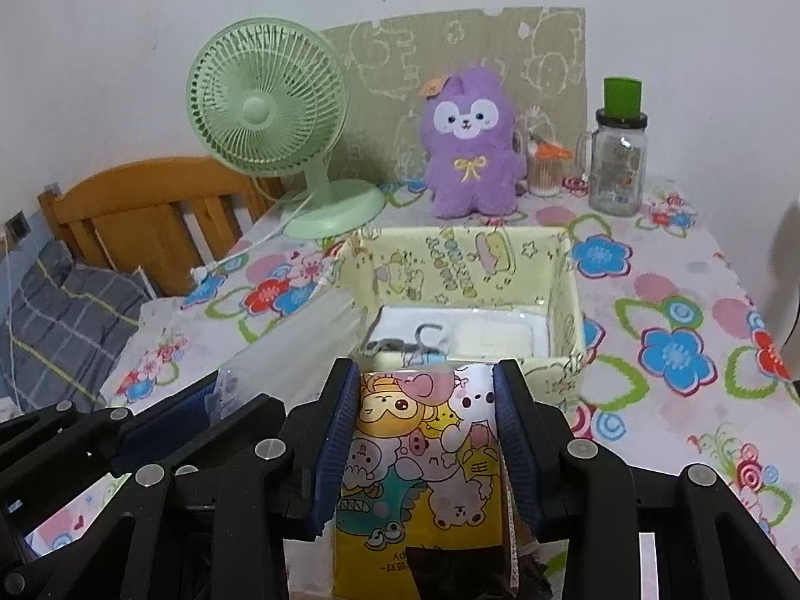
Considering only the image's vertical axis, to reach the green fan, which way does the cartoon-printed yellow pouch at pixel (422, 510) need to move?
up
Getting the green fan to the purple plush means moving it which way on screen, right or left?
right
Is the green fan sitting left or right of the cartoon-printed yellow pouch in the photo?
left
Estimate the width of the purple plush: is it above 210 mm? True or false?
false
